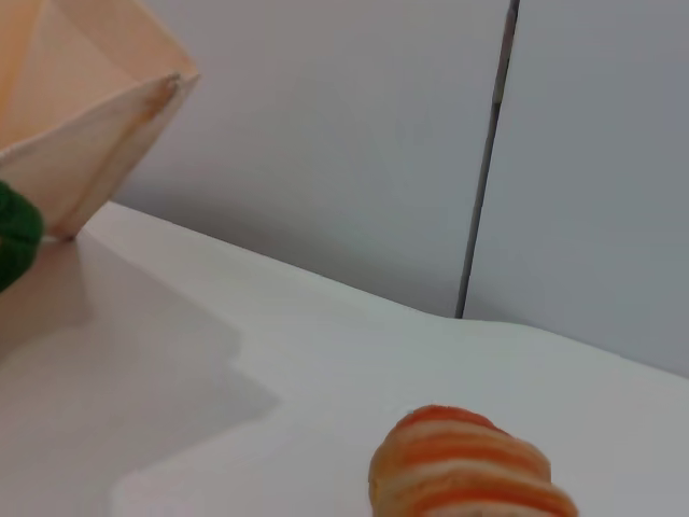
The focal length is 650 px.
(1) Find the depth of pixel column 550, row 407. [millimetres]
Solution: Maybe 290 mm.
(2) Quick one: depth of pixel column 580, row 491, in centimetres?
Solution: 24.3 cm.
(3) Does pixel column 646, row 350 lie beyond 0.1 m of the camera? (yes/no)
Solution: yes
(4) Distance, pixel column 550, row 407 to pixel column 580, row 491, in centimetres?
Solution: approx 5.1 cm
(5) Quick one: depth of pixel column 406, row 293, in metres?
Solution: It's roughly 0.411 m from the lens.
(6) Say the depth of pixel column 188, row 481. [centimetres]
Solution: Close to 23.1 cm.
